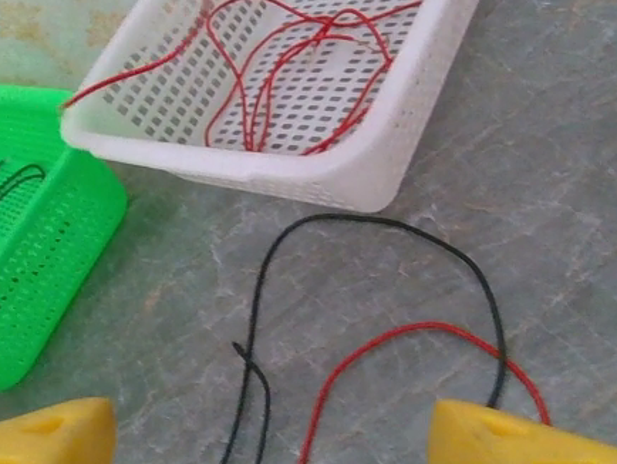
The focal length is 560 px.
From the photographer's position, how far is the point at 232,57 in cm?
48.6

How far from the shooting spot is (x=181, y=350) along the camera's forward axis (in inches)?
14.83

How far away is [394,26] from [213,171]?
0.738 ft

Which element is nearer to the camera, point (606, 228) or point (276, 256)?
point (606, 228)

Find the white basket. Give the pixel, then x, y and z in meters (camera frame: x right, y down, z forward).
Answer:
[238, 165], at (-0.036, -0.034, 0.283)

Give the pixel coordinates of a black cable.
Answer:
[373,219]

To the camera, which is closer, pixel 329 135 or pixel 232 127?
pixel 329 135

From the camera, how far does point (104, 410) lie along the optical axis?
0.09 meters

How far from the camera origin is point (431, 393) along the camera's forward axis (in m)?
0.29

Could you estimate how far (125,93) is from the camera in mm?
420

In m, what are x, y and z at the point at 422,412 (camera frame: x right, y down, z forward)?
(0.058, 0.091, 0.289)

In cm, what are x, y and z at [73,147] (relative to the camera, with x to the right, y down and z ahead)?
(-16.3, -5.9, 37.3)

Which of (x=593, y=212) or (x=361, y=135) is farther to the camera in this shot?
(x=593, y=212)

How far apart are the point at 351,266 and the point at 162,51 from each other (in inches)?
9.50

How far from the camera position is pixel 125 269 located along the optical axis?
44.2cm

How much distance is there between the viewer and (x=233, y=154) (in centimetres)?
28.8

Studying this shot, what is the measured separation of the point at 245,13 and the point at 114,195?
0.658 feet

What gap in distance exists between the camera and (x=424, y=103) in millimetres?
337

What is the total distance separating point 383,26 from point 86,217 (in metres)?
0.28
